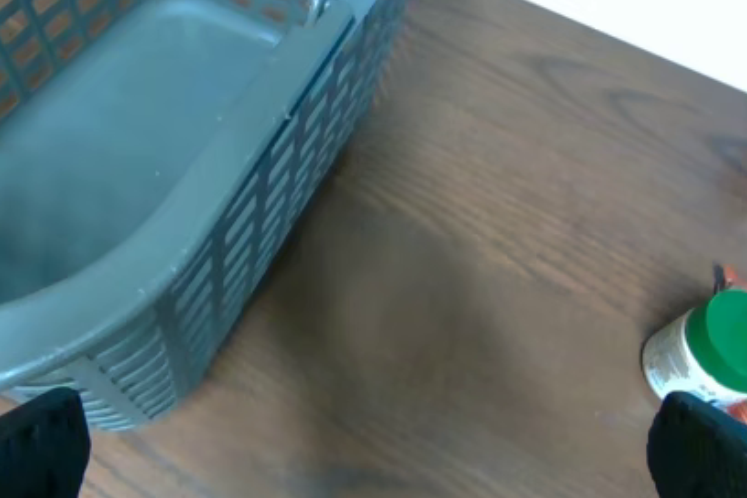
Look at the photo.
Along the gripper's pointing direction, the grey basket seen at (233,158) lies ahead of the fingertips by 9cm.
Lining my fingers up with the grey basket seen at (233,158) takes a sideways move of 4cm left.
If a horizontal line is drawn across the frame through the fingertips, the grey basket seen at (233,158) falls above it.
